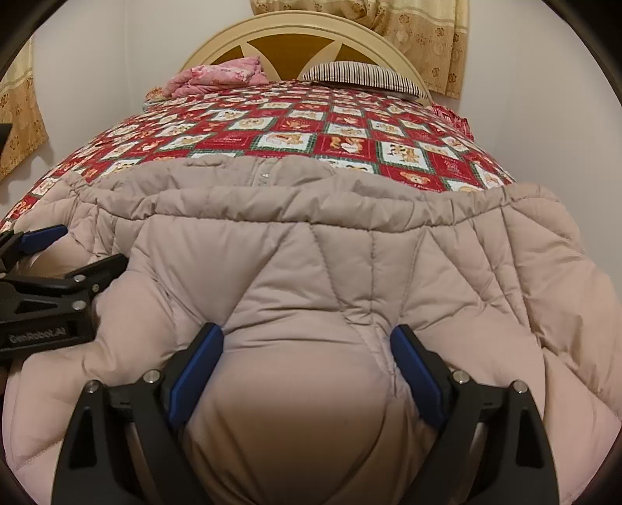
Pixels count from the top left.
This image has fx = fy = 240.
1. For this image, determine the depth of the surface at 345,396. Measure in centimetres. Number only.
8.1
2. From this vantage point, how far off is the surface at 362,74 in centimetres? Number only.
89.8
3. Looking at this photo, what's the depth of the surface at 416,244 in centimetres? Number only.
13.1
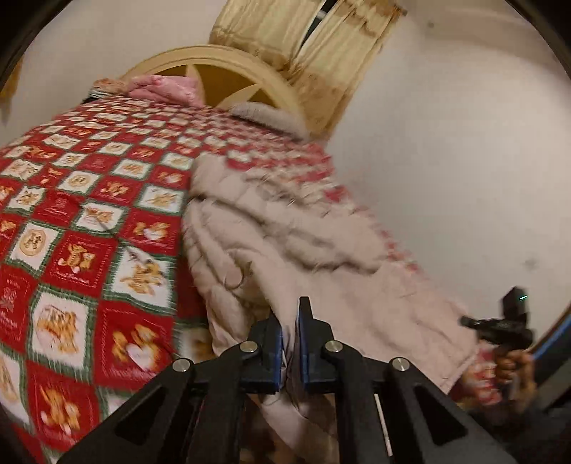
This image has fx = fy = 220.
4. For this image, determine the depth of the surface at 411,213. Measure in centimetres. Number only.
155.0
5. From this vantage point, how far off is the surface at 248,166 in centimetres? Number only.
71.4
6. Looking at this photo, what's the depth of the surface at 266,102 in centimetres? Number only.
161.0
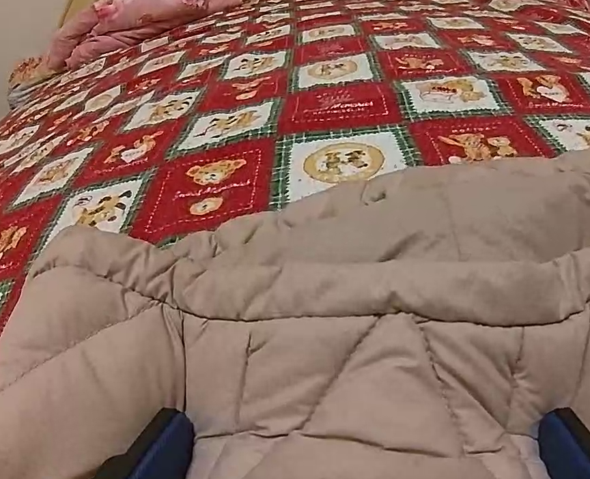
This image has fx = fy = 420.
7. For this image, determine the depth of the surface at 226,62. Measure in centimetres. Number only.
57.4
8. From this vantage point, how far off is the surface at 298,160 in centimetres? Number only.
29.8
9. Looking at this photo, what's the depth of the surface at 337,74 in centimetres? Number only.
43.6
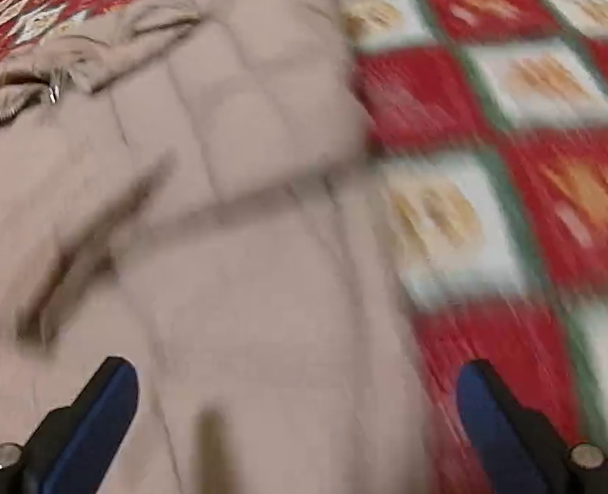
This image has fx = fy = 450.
10. For this image, determine the depth of the surface at 416,263. Measure in centimetres. Number only.
18.0
11. From this vantage point, how far off is the surface at 513,219 in centimetres? Number only.
18.1
12. Looking at this photo, what's the depth of the surface at 447,342 in centimetres? Number only.
15.9
